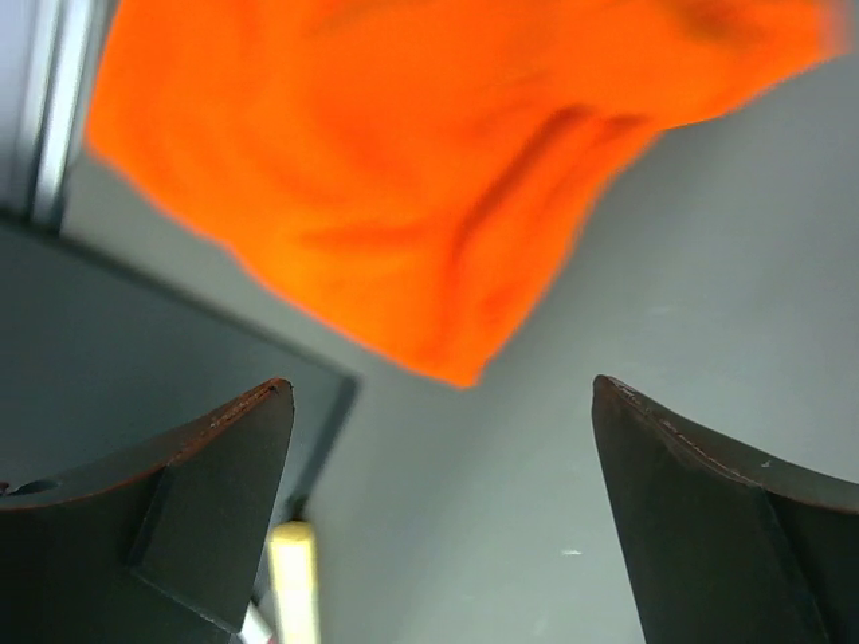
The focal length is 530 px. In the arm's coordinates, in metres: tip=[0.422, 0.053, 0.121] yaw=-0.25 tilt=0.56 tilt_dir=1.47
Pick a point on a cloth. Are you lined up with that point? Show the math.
Cloth: pixel (400, 161)
Spot straight below the gripper: (458, 313)
Gap right in the image: about -0.022 m
Gap up in the image: about 0.061 m
Image right, in the arm's axes = (cos(yaw), sin(yaw)) = (cos(-0.25), sin(-0.25)) = (0.969, -0.247)
Image up, in the arm's axes = (-sin(yaw), cos(yaw)) = (0.247, 0.969)
Move = gap right * image right + gap up * image up = -0.022 * (0.969, -0.247) + 0.061 * (0.247, 0.969) = (-0.006, 0.065) m
Goal = tip + move = (0.422, 0.053) + (-0.006, 0.065) = (0.416, 0.118) m
Length of the move = sqrt((-0.006)^2 + 0.065^2) = 0.065 m
Lined up (within 0.02 m)? 0.065 >= 0.02, so no
